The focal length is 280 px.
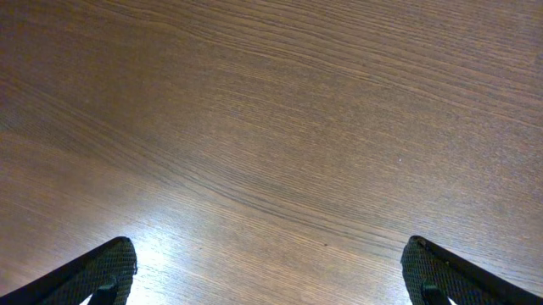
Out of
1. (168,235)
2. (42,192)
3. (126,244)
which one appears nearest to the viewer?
(126,244)

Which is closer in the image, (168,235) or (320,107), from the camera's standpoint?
(320,107)

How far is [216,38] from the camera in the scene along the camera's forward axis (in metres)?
0.298

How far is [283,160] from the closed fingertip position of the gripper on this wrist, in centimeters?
20.8

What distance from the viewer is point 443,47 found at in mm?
259

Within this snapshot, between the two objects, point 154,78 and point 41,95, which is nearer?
point 154,78

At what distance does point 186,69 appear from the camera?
30.8 centimetres

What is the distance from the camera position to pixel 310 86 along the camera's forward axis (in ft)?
0.938

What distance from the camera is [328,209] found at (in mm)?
299

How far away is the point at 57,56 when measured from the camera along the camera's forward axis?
33.7 cm

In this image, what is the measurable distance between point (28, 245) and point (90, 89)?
0.802ft

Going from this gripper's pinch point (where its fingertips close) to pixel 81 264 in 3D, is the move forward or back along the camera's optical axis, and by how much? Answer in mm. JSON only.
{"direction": "back", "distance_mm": 24}

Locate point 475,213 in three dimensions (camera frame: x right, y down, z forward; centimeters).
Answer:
(20.2, 6.0, 27.2)

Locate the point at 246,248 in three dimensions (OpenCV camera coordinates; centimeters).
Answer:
(-3.1, 11.2, 32.2)

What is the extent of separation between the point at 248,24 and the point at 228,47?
0.031 m

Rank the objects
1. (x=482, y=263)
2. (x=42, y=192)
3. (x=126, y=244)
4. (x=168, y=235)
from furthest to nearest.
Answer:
1. (x=42, y=192)
2. (x=168, y=235)
3. (x=482, y=263)
4. (x=126, y=244)

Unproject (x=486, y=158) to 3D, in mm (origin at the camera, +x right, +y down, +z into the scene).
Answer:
(207, 5, 264)

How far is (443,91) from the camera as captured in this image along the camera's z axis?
0.865 feet

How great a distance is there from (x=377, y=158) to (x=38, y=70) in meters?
0.423

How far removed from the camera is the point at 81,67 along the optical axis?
13.09 inches

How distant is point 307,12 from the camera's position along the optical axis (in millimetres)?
277

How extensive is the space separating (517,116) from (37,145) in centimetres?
54.8

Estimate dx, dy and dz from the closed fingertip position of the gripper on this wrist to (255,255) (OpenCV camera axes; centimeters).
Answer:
(-1.9, 8.6, 22.6)

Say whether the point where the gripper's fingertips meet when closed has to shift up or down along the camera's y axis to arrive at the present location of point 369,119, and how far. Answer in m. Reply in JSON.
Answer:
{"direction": "up", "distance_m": 0.068}

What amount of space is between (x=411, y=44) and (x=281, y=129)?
0.152m

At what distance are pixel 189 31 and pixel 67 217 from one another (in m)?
0.292

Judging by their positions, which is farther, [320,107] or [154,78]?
[154,78]
